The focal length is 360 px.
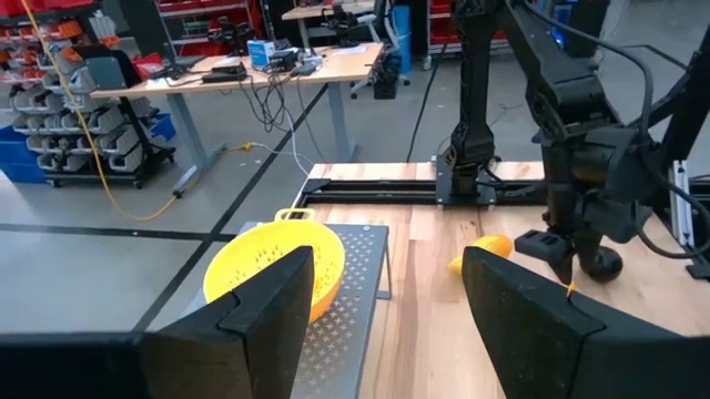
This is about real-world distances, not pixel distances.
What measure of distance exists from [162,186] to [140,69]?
34.47 inches

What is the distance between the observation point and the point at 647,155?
1.218 ft

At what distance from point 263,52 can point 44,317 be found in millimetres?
1839

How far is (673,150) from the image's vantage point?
0.632 meters

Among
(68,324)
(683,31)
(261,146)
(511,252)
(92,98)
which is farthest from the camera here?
(683,31)

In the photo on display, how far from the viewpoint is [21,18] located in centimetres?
222.5

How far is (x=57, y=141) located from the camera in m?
2.726

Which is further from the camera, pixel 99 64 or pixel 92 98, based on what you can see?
pixel 92 98

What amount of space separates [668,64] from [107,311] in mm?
4859

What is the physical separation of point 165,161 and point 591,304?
3508 millimetres

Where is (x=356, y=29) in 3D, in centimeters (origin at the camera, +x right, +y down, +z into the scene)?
(-1.0, -132.9, 273.8)

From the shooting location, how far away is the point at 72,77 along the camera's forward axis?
228.7 cm

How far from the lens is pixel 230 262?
16.54 inches

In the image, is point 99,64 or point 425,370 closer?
point 425,370

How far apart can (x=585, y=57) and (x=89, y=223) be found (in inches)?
179.13

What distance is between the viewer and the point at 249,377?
61mm

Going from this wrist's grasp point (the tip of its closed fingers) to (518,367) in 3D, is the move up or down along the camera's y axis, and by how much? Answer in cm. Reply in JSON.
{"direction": "down", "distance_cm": 1.7}

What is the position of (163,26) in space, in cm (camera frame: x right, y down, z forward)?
(-251.3, -228.8, 459.9)

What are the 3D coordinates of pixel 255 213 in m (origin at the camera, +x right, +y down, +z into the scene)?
(-0.663, 0.068, 2.329)

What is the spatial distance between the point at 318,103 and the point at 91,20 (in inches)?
77.09

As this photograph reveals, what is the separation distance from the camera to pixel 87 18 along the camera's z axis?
2324mm

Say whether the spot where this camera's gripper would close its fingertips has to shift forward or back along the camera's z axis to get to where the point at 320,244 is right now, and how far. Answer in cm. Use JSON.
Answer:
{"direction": "forward", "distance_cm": 32.4}

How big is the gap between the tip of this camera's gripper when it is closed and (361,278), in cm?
34.5

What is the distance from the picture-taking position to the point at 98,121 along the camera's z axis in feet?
8.185

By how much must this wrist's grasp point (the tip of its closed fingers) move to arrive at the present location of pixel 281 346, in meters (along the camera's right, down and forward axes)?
(-0.027, 0.012, -0.033)

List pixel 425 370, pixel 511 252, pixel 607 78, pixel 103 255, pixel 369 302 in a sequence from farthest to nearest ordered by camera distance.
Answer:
pixel 607 78, pixel 103 255, pixel 511 252, pixel 425 370, pixel 369 302

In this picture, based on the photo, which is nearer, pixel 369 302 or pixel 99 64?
pixel 369 302
